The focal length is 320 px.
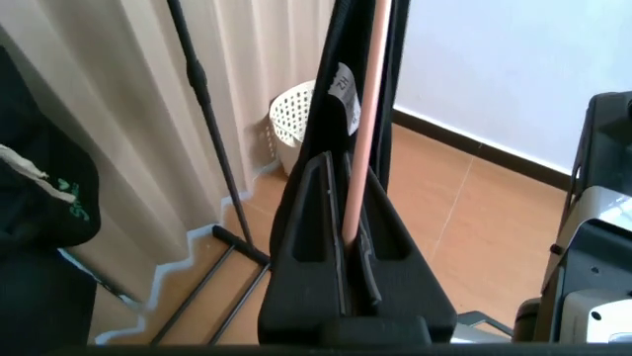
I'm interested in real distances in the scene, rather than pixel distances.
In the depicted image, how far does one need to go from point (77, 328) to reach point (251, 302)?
71.7cm

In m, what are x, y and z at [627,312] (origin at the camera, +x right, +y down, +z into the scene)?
(0.280, 0.119, 0.283)

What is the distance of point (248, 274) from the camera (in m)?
1.239

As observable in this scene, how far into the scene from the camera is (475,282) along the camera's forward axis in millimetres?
1204

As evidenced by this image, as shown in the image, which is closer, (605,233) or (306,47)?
(605,233)

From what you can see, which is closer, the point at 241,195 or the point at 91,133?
the point at 91,133

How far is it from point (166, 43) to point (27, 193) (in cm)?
59.1

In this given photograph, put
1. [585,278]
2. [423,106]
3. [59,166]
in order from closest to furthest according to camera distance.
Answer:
[585,278], [59,166], [423,106]

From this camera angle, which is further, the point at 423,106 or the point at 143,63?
the point at 423,106

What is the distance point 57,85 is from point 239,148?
0.642 metres

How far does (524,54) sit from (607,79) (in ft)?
0.907

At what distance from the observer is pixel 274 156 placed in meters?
1.533

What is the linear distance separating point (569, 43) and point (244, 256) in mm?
1410

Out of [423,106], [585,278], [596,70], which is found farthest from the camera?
[423,106]

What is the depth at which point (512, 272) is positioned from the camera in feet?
4.035

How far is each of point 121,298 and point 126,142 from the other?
1.801ft

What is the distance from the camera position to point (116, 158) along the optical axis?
82.4cm

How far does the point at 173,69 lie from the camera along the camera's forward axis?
0.894 meters

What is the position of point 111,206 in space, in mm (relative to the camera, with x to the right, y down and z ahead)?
(-574, 78, 904)

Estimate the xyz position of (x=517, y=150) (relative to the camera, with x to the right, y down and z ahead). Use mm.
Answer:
(955, -131, 1481)

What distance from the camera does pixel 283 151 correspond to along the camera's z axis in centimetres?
135.0

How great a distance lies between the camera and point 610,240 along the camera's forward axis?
1.071 ft

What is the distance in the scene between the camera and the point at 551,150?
1.400 metres
